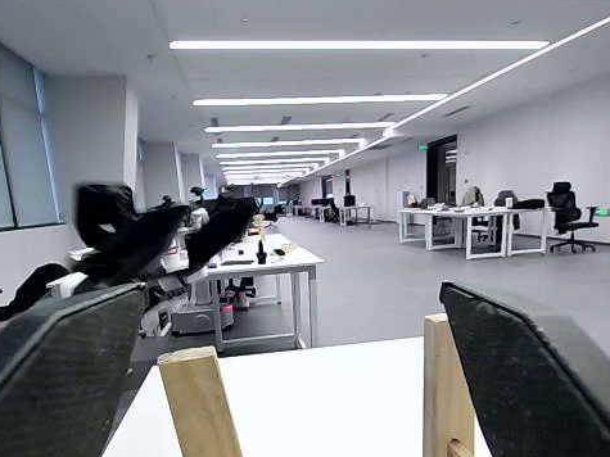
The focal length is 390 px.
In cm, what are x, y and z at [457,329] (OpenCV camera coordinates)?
(3.6, 2.4, 9.1)

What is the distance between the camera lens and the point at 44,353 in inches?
2.31

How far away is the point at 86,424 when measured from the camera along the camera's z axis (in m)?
0.07

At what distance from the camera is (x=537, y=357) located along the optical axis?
2.45 inches

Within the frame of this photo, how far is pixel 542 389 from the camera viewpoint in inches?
2.40

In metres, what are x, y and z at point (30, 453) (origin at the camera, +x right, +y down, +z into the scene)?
(-0.041, 0.034, 0.053)

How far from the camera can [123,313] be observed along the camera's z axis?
0.278 feet

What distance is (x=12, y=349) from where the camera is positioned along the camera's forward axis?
5.6 centimetres

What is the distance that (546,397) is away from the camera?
0.06 meters

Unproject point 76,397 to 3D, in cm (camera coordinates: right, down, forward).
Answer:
(-4.1, 3.0, 6.5)

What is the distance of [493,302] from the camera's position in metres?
0.08

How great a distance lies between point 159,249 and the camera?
27.0 cm
